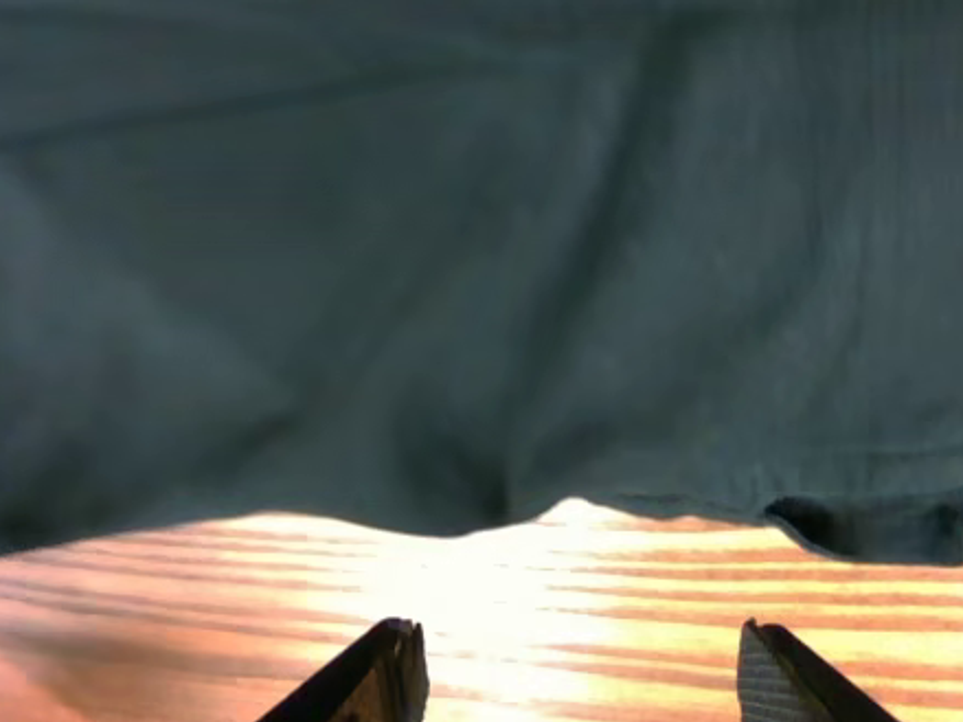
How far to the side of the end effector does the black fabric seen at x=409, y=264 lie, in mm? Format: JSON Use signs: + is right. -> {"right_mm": -39}
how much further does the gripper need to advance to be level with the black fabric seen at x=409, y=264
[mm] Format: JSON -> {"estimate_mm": 84}
